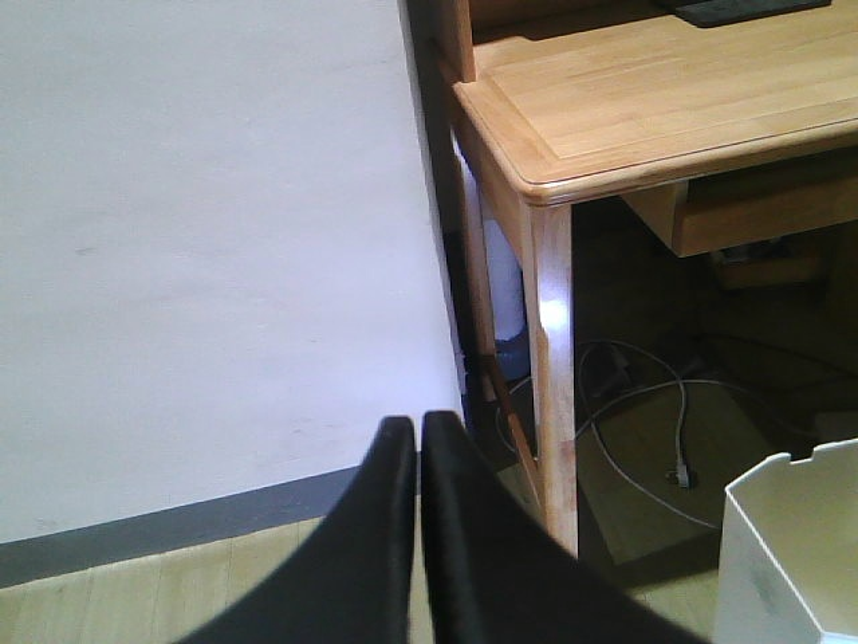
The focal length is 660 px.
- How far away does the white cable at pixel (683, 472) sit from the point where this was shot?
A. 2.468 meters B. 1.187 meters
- B. 1.187 meters
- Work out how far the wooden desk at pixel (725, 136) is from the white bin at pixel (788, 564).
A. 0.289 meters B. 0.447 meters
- B. 0.447 meters
